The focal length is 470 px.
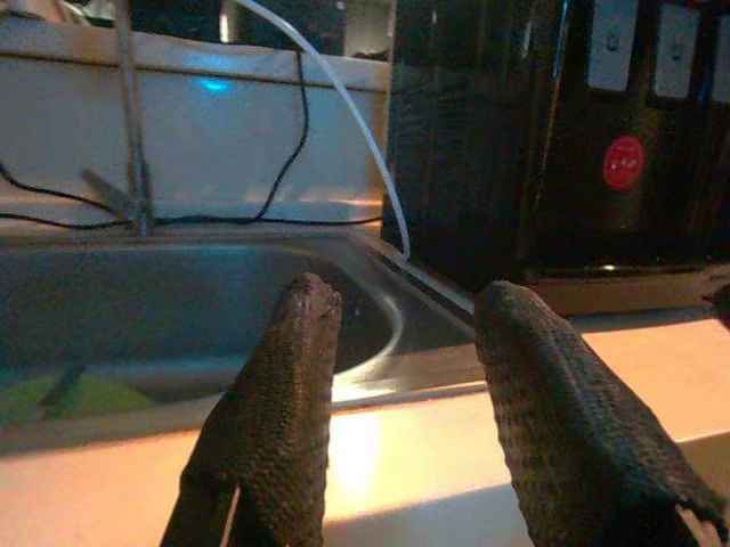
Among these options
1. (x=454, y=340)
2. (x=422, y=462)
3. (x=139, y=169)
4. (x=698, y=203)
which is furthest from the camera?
(x=139, y=169)

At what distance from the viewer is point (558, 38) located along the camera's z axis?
0.30 meters

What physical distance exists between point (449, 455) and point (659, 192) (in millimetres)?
349

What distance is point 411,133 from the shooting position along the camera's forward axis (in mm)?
502

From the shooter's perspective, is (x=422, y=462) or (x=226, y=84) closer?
(x=422, y=462)

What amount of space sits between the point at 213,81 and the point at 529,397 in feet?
1.95

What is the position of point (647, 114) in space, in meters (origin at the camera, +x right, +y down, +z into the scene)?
(0.231, -0.134, 0.382)

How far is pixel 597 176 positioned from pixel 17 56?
601mm

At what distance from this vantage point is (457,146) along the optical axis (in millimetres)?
413

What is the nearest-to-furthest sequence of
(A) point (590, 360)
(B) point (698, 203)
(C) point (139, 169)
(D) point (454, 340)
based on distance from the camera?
(A) point (590, 360), (D) point (454, 340), (B) point (698, 203), (C) point (139, 169)

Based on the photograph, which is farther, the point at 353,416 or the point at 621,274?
the point at 621,274

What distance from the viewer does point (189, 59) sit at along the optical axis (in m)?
0.54

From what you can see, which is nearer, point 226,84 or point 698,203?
point 698,203

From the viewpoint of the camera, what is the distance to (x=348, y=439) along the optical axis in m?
0.21

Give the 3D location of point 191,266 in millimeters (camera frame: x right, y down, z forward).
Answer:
(-211, -9, 537)

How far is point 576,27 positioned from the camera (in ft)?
1.09

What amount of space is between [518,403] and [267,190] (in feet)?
1.98

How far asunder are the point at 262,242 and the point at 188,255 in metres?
0.09

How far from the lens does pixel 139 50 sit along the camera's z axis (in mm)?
513

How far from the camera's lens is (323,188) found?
2.187ft

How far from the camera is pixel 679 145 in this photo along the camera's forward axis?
40.3cm

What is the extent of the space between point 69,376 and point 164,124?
31.9cm

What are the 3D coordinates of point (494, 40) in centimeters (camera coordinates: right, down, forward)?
(9.5, -18.0, 35.1)
